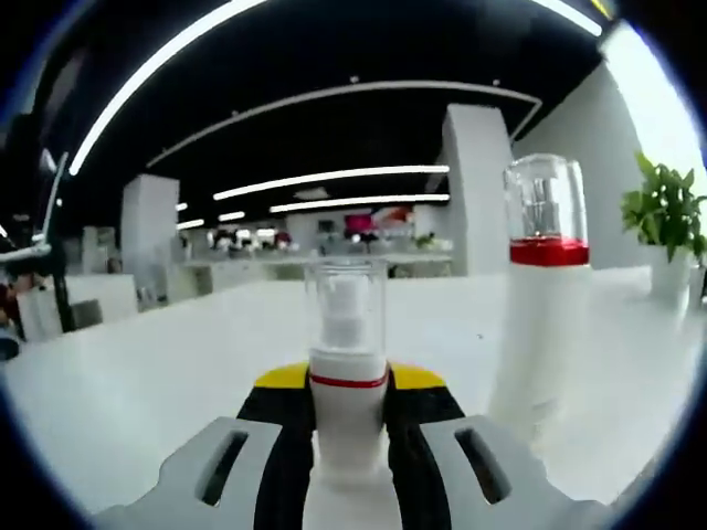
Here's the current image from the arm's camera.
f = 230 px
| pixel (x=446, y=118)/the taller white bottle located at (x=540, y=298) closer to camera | The taller white bottle located at (x=540, y=298). |
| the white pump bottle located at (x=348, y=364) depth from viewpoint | 7.8 cm. |
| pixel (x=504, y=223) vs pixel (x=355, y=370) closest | Pixel (x=355, y=370). |
